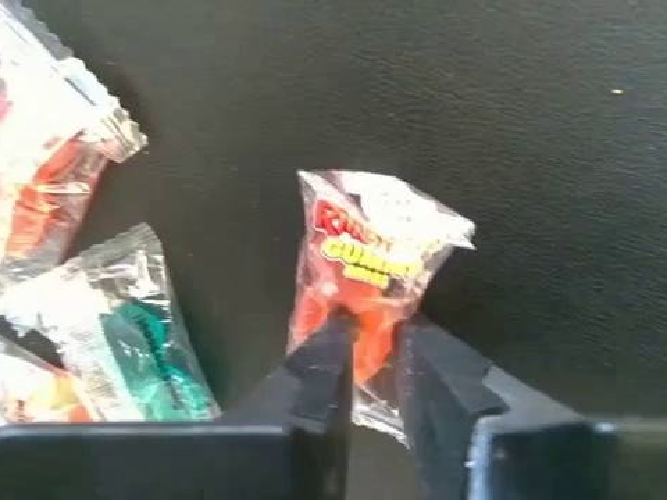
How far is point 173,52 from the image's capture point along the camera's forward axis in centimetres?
9.2

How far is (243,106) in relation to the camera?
9.3 cm

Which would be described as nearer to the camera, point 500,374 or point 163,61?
point 500,374

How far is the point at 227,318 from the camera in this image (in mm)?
113

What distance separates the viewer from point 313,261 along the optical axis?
0.303ft

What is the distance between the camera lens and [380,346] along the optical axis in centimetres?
9.4

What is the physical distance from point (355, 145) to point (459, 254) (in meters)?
0.03

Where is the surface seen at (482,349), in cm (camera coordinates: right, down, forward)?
(3.5, 2.3, 10.4)

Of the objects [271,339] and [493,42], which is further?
[271,339]

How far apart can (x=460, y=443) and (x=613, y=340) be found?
2.24 inches

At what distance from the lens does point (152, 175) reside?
10.2 cm

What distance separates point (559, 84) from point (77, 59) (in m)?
0.10

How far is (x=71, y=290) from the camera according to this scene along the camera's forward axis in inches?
4.26

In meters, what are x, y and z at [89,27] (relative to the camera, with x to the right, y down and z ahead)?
(-0.050, -0.046, 0.093)

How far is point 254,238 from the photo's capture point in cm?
10.4

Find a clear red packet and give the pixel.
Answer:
(21,153)

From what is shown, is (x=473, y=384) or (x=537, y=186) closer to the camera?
(x=473, y=384)

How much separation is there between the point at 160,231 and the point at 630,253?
0.338ft

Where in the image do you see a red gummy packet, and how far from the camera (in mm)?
[377,243], 87 mm
